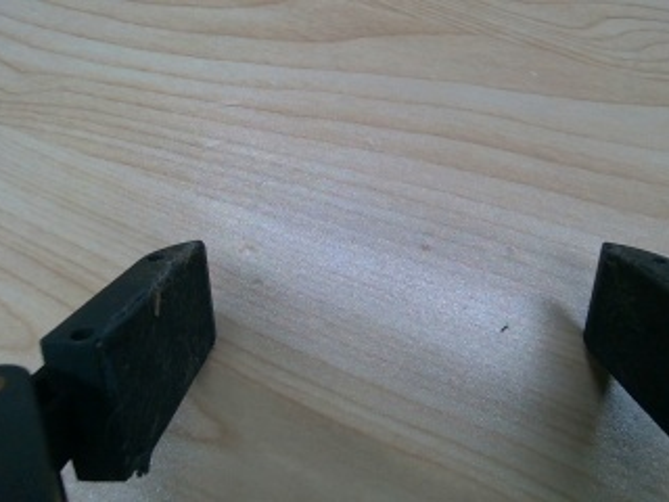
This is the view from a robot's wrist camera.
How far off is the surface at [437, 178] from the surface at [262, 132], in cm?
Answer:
4.9
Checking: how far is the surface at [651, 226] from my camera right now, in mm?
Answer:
107
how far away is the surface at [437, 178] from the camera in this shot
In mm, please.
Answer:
116
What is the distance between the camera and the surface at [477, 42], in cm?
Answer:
13.9
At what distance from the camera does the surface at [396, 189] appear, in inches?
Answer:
4.6
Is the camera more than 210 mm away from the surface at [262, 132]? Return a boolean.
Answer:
False
